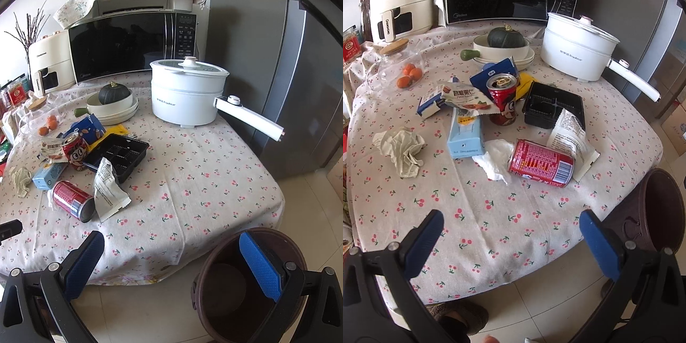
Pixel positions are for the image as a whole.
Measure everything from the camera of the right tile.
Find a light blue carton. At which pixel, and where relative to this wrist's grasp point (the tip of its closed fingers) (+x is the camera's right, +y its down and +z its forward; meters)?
(465,134), offset (-0.063, -0.080, 0.075)

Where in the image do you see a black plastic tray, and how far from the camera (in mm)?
[553,106], 285 mm

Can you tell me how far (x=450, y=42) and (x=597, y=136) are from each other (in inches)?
19.99

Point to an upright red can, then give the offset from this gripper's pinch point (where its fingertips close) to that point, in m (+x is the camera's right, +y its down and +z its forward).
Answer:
(503,98), offset (-0.013, -0.141, 0.099)

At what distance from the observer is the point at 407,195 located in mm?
208

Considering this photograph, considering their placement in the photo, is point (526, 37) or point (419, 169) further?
point (526, 37)

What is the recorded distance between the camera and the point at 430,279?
161mm

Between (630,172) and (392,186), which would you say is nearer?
(392,186)

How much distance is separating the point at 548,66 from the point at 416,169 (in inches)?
18.18

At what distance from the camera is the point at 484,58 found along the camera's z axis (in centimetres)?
32.0

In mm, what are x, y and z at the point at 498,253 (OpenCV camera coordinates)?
(-20, 105, 190)

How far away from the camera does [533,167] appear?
8.11 inches

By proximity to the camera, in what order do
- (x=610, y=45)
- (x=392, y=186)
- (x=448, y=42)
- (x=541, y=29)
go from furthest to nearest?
1. (x=541, y=29)
2. (x=448, y=42)
3. (x=610, y=45)
4. (x=392, y=186)

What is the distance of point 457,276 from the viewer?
17.0 cm

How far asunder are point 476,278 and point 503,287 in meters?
0.33

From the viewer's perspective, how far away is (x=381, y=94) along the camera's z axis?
29.6 cm

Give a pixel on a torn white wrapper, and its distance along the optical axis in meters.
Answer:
[572, 141], 0.231 meters

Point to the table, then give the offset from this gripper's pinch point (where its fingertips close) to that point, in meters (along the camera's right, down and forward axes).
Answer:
[470,211], offset (-0.057, 0.025, 0.081)

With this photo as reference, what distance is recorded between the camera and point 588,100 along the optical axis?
0.36 meters

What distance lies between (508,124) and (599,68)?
0.36 meters

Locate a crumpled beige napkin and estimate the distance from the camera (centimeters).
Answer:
(401, 148), 20.4 centimeters

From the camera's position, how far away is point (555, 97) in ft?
0.97

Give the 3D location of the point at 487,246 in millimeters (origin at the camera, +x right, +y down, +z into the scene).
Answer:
(-35, 98, 194)
